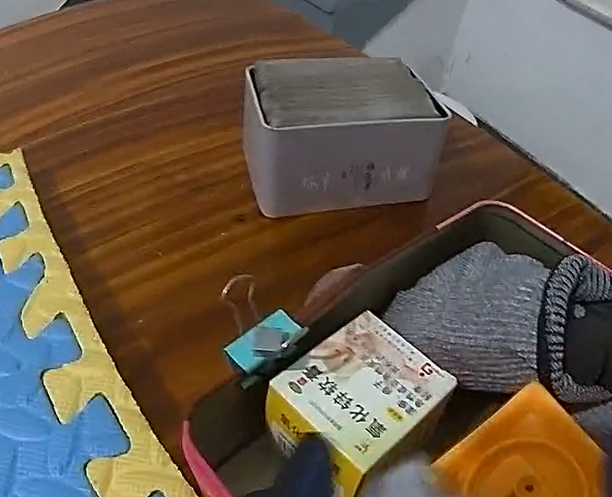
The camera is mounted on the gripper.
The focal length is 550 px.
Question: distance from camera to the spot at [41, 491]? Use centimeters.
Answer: 16.9 centimeters

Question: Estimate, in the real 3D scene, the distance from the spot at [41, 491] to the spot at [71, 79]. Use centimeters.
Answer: 36.6 centimeters

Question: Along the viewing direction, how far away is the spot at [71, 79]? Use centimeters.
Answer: 43.5 centimeters

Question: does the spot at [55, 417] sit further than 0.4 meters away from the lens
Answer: no

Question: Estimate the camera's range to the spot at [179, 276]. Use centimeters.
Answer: 27.8 centimeters

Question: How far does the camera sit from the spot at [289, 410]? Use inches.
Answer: 6.9 inches

